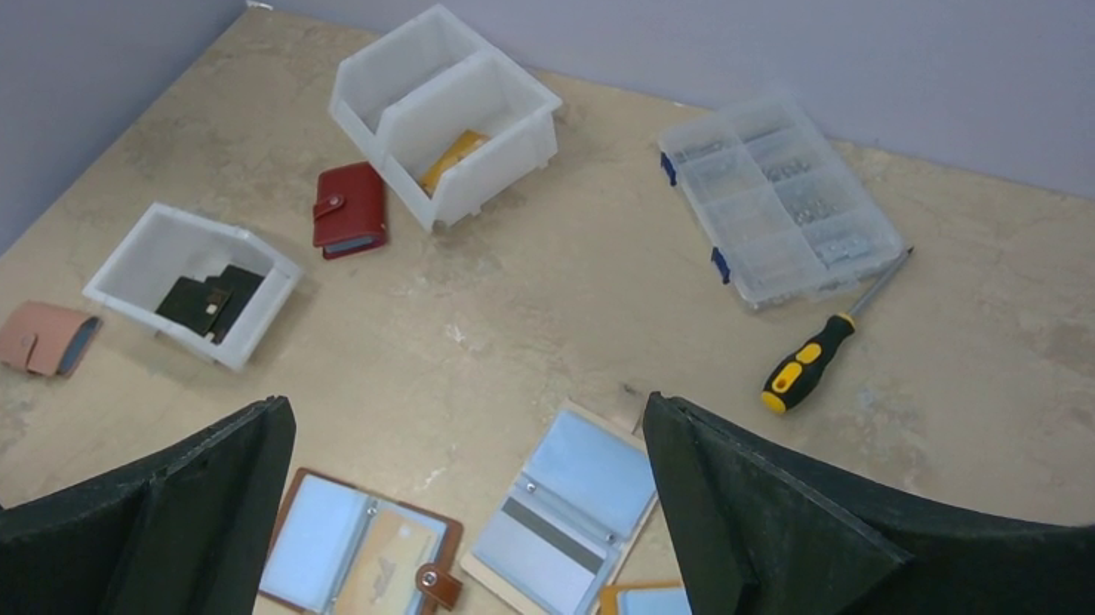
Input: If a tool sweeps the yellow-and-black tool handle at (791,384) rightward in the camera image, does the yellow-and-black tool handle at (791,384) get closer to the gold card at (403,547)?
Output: no
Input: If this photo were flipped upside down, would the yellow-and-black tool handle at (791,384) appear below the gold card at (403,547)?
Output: yes
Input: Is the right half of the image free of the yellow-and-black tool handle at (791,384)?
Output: no
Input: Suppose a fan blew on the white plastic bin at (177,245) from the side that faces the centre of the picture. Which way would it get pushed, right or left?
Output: left
